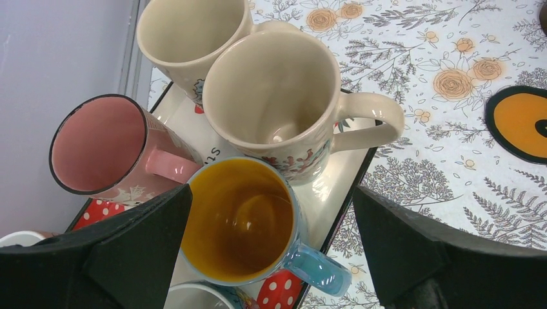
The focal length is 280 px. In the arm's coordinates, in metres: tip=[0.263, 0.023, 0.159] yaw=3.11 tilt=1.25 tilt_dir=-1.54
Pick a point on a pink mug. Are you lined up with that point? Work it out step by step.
Pink mug: at (122, 159)
Spot straight below the gripper: (299, 227)
Offset right in the picture ≈ -0.161 m
Offset up in the picture ≈ 0.057 m
Picture right, in the arm's axes = (cos(yaw), sin(yaw)) = (cos(3.11), sin(3.11)) = (-1.000, 0.032)
Picture up, in the arm's axes = (-sin(yaw), cos(yaw)) = (-0.032, -1.000)
Move = offset right × picture right + offset up × picture up = -0.161 × (-1.000, 0.032) + 0.057 × (-0.032, -1.000) = (0.159, -0.062) m
Target = tip + move = (0.263, 0.023) + (0.159, -0.062) = (0.422, -0.039) m
Distance to move = √(0.159² + (-0.062)²) = 0.171 m
Lined up (within 0.02 m)? 0.171 ≥ 0.02, so no
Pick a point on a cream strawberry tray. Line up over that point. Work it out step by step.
Cream strawberry tray: at (278, 292)
Spot straight below the gripper: (299, 227)
Offset right in the picture ≈ -0.022 m
Offset up in the picture ≈ -0.061 m
Picture right, in the arm's axes = (cos(yaw), sin(yaw)) = (cos(3.11), sin(3.11)) = (-1.000, 0.032)
Picture up, in the arm's axes = (-sin(yaw), cos(yaw)) = (-0.032, -1.000)
Move = offset right × picture right + offset up × picture up = -0.022 × (-1.000, 0.032) + (-0.061) × (-0.032, -1.000) = (0.024, 0.060) m
Target = tip + move = (0.263, 0.023) + (0.024, 0.060) = (0.287, 0.083) m
Distance to move = √(0.024² + 0.060²) = 0.065 m
Lined up to begin with (within 0.02 m)? 0.065 ≥ 0.02, so no
